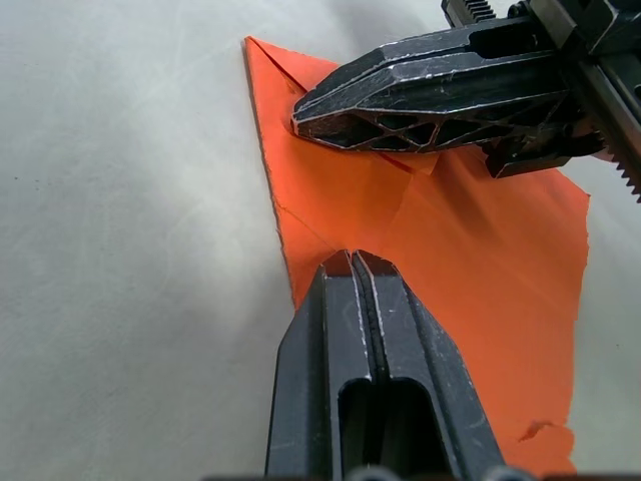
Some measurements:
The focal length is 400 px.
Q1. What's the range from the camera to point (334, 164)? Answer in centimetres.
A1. 12 cm.

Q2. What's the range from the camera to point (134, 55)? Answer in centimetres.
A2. 11 cm.

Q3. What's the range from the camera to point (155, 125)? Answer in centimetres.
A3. 10 cm.

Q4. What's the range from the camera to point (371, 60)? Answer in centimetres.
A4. 10 cm.

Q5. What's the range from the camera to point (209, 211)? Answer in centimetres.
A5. 10 cm.

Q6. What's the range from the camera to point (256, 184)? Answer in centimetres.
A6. 11 cm.

